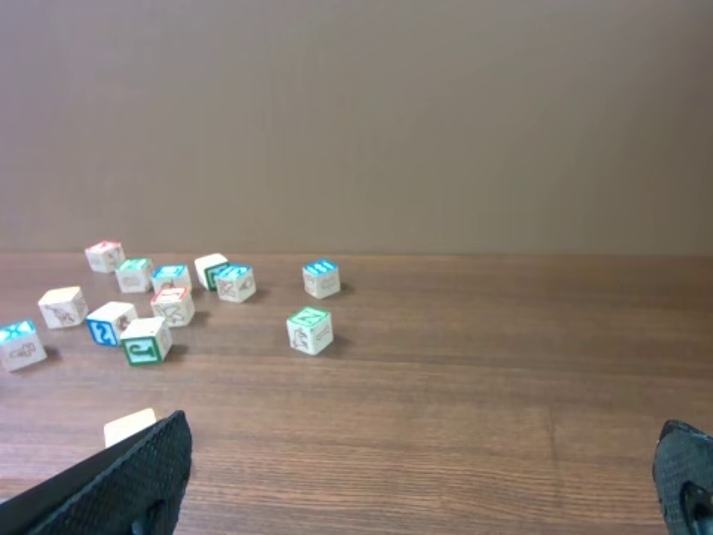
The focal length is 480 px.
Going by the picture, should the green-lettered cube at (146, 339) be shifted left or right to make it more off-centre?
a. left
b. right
a

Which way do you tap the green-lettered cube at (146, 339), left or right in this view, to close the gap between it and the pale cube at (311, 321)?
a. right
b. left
a

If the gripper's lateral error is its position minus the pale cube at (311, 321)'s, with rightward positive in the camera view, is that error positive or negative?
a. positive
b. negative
a

